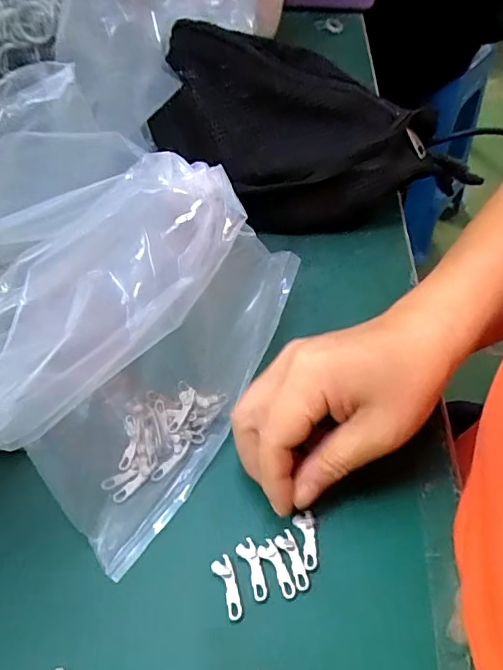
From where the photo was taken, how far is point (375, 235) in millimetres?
415

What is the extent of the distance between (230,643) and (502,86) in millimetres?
1764

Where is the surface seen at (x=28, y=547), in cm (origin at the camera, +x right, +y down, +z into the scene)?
(-11.4, 10.9, 26.5)

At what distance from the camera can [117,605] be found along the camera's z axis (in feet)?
0.812

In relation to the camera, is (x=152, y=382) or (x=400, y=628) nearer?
(x=400, y=628)

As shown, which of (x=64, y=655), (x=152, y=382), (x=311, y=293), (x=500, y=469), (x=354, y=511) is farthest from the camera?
(x=311, y=293)

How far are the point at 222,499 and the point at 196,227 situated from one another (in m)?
0.143

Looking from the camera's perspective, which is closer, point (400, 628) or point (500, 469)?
point (500, 469)

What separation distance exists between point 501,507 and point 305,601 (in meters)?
0.102

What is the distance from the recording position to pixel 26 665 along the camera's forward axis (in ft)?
0.760

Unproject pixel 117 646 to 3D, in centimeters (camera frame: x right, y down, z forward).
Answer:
(-6.2, 14.3, 23.7)

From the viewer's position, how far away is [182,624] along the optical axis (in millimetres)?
241

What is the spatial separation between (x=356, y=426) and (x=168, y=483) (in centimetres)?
11.1

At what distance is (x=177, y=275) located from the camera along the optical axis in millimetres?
253

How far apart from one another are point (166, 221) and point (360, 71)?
520 mm

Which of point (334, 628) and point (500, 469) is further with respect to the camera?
point (334, 628)

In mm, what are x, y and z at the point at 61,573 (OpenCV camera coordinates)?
(-94, 119, 257)

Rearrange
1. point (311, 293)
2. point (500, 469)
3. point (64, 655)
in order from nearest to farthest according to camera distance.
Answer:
point (500, 469), point (64, 655), point (311, 293)

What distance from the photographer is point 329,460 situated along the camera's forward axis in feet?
0.826

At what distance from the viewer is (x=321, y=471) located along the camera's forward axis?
0.253 m

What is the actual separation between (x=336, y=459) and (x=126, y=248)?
0.143 meters

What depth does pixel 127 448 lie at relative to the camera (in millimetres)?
294

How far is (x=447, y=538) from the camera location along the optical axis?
26.4 centimetres
